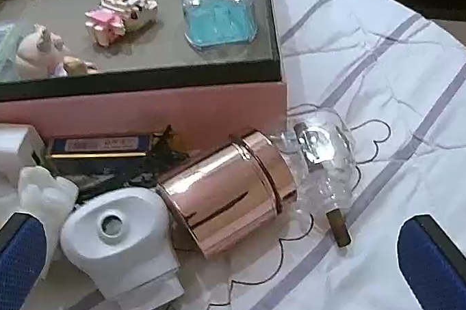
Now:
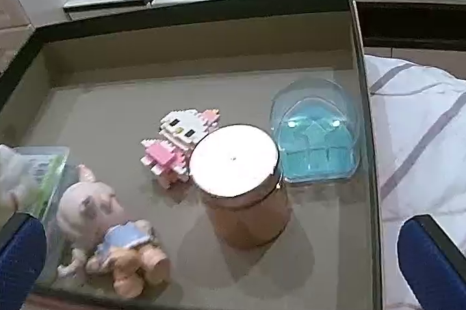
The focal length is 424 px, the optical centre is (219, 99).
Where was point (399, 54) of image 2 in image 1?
hidden
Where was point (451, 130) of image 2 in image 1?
[336, 3]
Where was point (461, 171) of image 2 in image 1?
[345, 25]
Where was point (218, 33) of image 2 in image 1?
out of view
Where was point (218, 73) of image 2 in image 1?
out of view
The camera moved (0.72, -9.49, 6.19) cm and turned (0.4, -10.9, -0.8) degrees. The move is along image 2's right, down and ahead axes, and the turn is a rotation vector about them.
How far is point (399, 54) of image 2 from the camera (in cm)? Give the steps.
Match in image 1: hidden, so can't triangulate
Estimated depth ≈ 98.9 cm
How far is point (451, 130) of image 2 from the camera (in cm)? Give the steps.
Match in image 1: (336, 3)
Lens distortion: too large to triangulate
Estimated depth ≈ 24.2 cm
